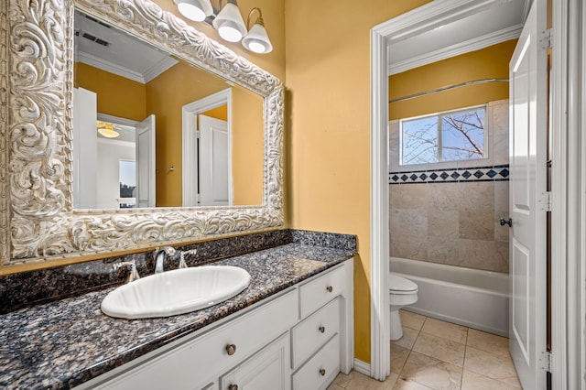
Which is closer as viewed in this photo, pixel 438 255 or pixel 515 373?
pixel 515 373

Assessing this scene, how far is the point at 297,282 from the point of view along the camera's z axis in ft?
3.53

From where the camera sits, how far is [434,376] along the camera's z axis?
5.03 feet

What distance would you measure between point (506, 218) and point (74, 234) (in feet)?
10.0

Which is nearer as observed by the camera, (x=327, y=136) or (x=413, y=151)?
(x=327, y=136)

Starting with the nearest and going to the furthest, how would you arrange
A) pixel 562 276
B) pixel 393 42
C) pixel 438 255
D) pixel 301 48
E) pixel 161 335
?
pixel 161 335 < pixel 562 276 < pixel 393 42 < pixel 301 48 < pixel 438 255

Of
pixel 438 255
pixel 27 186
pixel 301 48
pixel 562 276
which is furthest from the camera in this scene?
pixel 438 255

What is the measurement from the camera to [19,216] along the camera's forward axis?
31.1 inches

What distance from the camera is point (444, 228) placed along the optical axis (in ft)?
8.55

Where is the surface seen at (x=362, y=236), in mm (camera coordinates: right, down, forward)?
(426, 257, 1561)

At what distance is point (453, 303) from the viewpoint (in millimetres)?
2180

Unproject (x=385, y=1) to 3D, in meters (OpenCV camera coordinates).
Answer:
(0.54, -1.14, 1.49)

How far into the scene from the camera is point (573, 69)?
104 centimetres

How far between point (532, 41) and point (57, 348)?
86.1 inches

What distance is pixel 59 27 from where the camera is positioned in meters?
0.87

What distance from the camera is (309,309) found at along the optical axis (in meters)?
1.20

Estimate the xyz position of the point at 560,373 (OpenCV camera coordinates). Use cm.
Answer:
(117, 78, 110)

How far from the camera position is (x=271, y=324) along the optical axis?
99 cm

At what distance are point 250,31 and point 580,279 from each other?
198 cm

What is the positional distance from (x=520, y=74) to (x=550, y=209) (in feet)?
2.84

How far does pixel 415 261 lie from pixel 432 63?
211cm

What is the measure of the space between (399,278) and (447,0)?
75.2 inches

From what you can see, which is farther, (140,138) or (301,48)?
(301,48)
